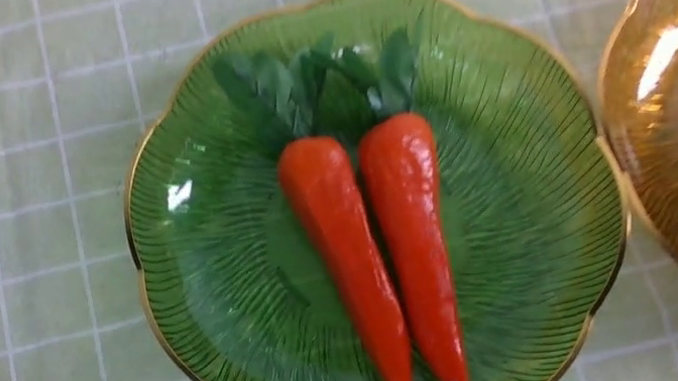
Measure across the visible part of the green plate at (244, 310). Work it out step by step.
True size ~ 23.8 cm
Edge pixels: (164, 112), (588, 327)
Size in pixels = sqrt((588 - 164)**2 + (327 - 112)**2) = 475 px
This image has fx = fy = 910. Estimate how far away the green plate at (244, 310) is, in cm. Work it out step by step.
Distance from the camera = focal length * true size / size in pixels = 910 * 23.8 / 475 = 45.6 cm
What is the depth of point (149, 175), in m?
0.476
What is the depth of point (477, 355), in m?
0.464
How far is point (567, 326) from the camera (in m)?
0.441
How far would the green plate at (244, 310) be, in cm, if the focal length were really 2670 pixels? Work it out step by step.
Distance from the camera = focal length * true size / size in pixels = 2670 * 23.8 / 475 = 133.8 cm
